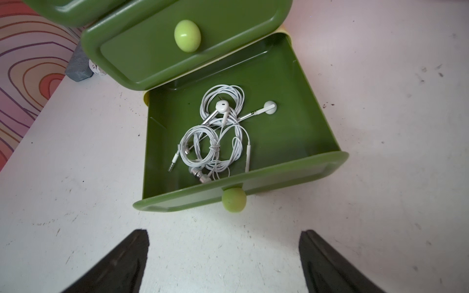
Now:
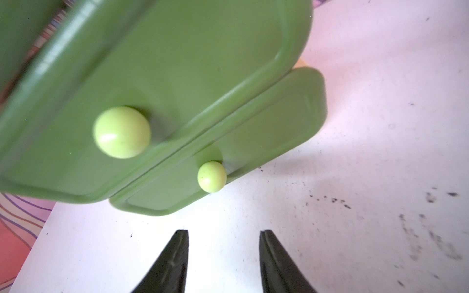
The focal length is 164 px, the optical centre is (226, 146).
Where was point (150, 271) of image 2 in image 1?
moved
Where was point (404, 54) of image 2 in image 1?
[334, 40]
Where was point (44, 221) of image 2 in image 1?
[22, 136]
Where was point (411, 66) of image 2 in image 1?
[335, 48]
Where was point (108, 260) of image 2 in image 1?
[116, 152]
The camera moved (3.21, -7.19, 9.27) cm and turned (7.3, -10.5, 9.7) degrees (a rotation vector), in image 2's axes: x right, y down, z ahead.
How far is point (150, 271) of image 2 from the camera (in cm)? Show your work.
In image 1: it moved, so can't triangulate
Depth by eye: about 6.5 cm
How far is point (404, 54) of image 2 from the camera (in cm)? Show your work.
In image 1: (334, 40)
Lens distortion: small, but non-square pixels can throw off triangulation
Depth by eye: about 13.3 cm
